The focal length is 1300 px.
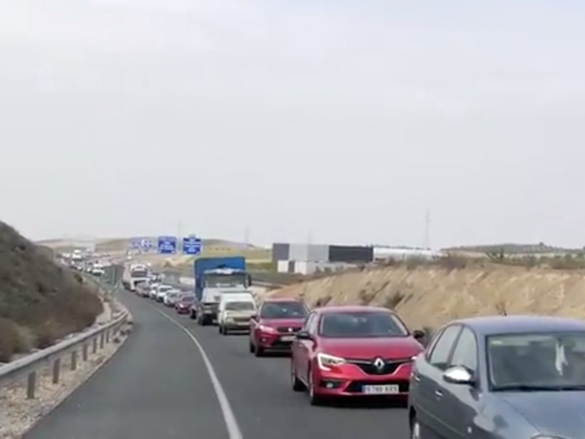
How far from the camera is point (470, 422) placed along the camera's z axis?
9.81m

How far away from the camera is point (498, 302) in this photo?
54873 mm

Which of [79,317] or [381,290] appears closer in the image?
[79,317]

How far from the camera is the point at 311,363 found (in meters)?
19.1

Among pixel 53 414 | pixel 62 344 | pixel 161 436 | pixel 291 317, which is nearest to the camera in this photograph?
pixel 161 436

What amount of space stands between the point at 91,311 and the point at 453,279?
17.7m

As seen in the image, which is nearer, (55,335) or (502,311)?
(55,335)

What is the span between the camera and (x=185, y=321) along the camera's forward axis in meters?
71.3

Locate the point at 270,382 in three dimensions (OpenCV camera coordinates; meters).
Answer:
(-0.41, 3.08, 24.69)

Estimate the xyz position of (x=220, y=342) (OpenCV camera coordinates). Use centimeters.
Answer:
(-247, 420, 4448)

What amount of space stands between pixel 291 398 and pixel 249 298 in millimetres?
33694

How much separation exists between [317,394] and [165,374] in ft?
27.3

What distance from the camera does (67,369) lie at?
27733mm

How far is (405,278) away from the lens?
71357 mm

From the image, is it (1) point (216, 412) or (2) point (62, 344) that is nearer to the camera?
(1) point (216, 412)

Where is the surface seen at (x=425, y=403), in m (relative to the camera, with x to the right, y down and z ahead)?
(1.19, 1.65, 11.68)

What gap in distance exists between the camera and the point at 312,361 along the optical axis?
62.2 ft

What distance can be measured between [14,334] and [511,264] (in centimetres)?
3426

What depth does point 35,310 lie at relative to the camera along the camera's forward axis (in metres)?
47.2

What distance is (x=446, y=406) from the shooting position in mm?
10728

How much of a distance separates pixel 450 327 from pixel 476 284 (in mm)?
48925

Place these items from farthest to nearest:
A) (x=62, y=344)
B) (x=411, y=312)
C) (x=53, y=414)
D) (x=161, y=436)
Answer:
(x=411, y=312)
(x=62, y=344)
(x=53, y=414)
(x=161, y=436)

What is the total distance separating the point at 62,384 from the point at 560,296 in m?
30.6
